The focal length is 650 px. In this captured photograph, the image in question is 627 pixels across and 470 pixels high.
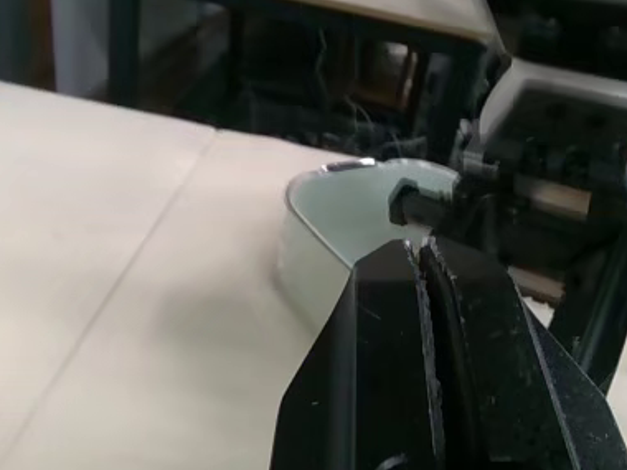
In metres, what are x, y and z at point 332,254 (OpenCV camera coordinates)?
(0.011, 0.011, 0.372)

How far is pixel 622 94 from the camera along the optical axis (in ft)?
0.50

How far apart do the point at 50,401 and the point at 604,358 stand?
29.1 cm

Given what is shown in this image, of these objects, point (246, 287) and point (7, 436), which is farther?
point (246, 287)

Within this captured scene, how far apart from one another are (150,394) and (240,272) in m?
0.12

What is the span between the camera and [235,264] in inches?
18.60

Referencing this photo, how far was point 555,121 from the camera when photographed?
0.514 feet

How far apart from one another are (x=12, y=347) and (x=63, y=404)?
0.05m

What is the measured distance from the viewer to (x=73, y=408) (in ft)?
1.14

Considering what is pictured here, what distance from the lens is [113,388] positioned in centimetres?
36.2

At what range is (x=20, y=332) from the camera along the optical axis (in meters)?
0.39

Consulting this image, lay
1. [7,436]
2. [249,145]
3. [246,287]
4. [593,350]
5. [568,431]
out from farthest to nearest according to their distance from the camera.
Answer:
[249,145] → [246,287] → [7,436] → [593,350] → [568,431]

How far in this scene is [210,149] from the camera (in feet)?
2.06

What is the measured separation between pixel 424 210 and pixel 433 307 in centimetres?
12.1

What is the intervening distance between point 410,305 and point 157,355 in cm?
33.8

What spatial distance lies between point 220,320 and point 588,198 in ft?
1.00

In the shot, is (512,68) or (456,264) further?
(512,68)

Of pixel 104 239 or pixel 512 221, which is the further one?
pixel 104 239

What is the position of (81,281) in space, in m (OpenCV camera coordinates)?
(-0.149, 0.030, 0.433)

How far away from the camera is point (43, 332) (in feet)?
1.28

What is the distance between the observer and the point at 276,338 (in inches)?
16.24

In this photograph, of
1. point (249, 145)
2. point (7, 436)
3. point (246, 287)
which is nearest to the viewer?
point (7, 436)

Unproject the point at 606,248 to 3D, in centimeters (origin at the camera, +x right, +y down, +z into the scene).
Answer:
(7.1, 0.3, 15.3)
